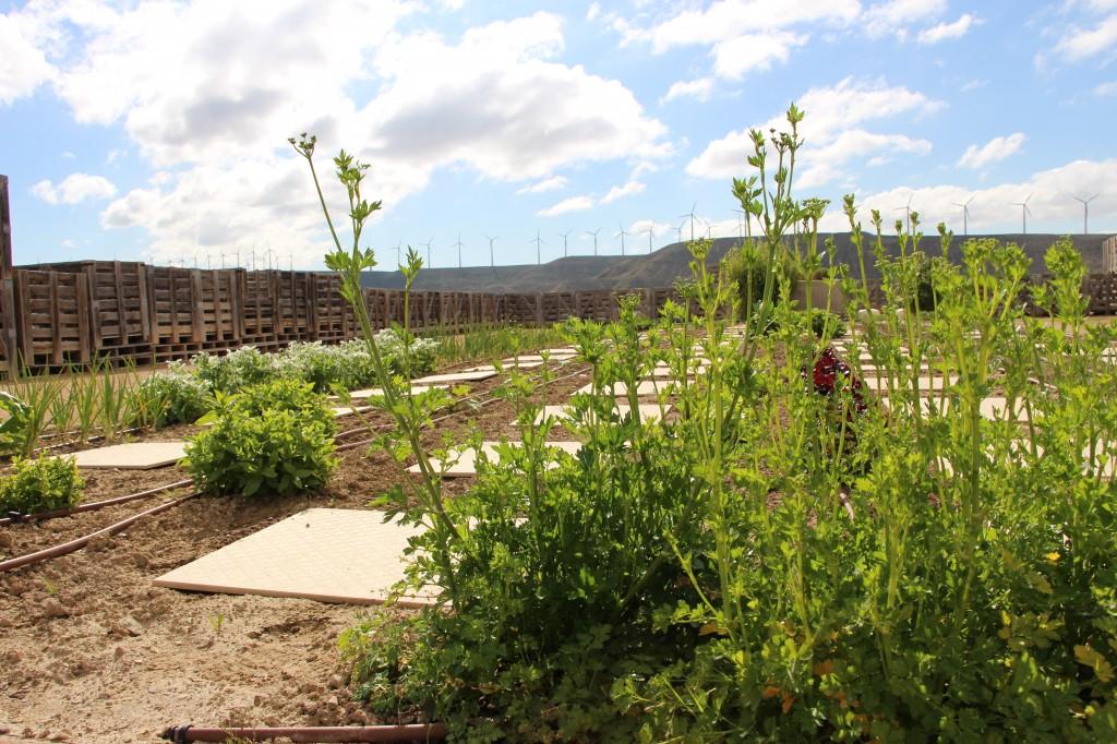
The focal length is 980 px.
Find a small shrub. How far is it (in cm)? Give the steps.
Location: (265, 442)
Opposite edges: (187, 465), (333, 421)
Apparent size = √((333 - 187)² + (465 - 421)²) = 152 px
Real size ≈ 36.7 cm
Depth = focal length · real size / apparent size = 980 · 36.7 / 152 = 236.6 cm
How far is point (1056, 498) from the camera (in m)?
1.197
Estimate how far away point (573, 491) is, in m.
1.388
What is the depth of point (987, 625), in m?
1.210
